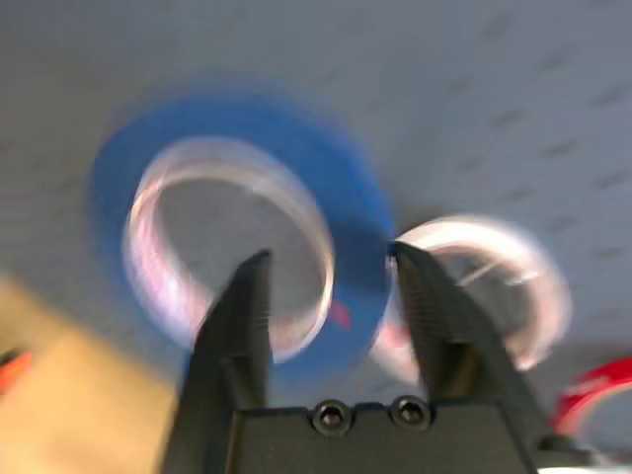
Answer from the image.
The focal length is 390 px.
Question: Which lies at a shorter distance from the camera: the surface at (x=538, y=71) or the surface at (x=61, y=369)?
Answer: The surface at (x=538, y=71)

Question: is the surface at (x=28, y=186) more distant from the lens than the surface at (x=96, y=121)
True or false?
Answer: True

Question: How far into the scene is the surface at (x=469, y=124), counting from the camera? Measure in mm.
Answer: About 205 millimeters

